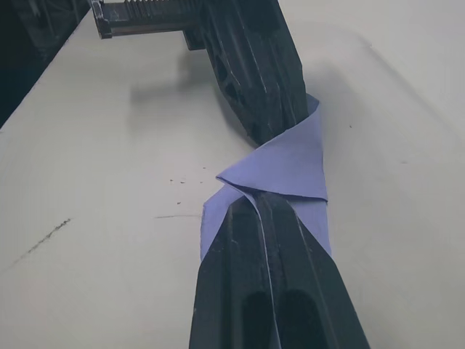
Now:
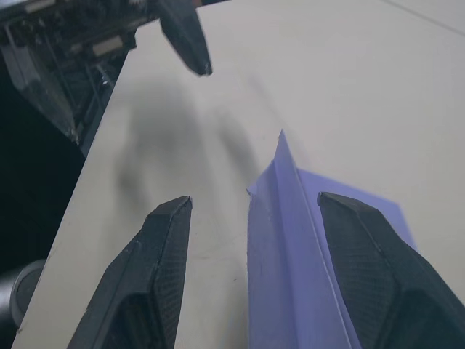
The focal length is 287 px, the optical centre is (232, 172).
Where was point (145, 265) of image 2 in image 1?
on the gripper
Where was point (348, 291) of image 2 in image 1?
on the gripper
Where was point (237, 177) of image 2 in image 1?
hidden
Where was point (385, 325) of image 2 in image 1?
on the gripper
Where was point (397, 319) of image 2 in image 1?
on the gripper
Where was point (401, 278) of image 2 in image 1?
on the gripper
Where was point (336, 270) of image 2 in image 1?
on the gripper
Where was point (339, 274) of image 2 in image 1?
on the gripper
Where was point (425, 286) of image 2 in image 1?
on the gripper
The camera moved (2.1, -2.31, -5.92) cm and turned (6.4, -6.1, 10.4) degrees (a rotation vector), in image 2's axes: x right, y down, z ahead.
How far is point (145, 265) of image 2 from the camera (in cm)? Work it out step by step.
Match in image 1: it moves with the camera, so can't triangulate
Estimated depth ~ 6.2 cm
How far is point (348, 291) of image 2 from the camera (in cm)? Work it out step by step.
Match in image 1: it moves with the camera, so can't triangulate
Estimated depth ~ 7.9 cm
